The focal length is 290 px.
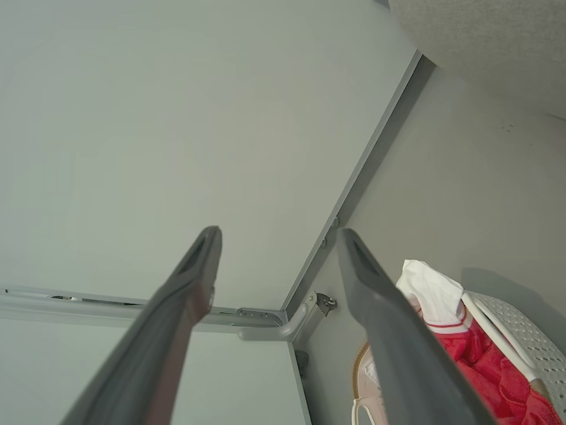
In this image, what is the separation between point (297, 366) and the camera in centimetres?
88.1

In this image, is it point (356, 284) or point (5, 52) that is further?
point (5, 52)

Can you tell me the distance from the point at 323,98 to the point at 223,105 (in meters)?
0.227

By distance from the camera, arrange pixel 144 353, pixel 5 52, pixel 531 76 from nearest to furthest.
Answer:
pixel 144 353, pixel 531 76, pixel 5 52

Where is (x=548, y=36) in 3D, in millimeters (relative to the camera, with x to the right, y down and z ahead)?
(174, -115, 188)

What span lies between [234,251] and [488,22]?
29.77 inches

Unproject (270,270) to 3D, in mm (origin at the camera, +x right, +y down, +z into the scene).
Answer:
(-41, 188, 938)

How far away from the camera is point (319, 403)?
864mm

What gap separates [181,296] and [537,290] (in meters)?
0.531

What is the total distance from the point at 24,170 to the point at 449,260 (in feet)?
3.002

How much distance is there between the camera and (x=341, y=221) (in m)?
0.934

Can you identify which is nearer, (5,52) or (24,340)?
(5,52)

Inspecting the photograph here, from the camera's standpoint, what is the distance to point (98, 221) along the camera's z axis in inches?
28.14

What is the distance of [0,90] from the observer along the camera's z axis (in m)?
0.511

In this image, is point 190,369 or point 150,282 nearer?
point 190,369

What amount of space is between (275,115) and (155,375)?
654 mm

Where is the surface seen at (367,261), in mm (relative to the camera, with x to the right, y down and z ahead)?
(26, 15, 92)

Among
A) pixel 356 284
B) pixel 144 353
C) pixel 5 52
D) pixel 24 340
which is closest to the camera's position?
pixel 144 353

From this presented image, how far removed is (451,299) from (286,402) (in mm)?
608

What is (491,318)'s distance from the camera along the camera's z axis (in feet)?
1.090

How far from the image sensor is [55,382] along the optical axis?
24.06 inches

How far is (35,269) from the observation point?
756 millimetres

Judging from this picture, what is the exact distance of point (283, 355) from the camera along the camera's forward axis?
0.890m
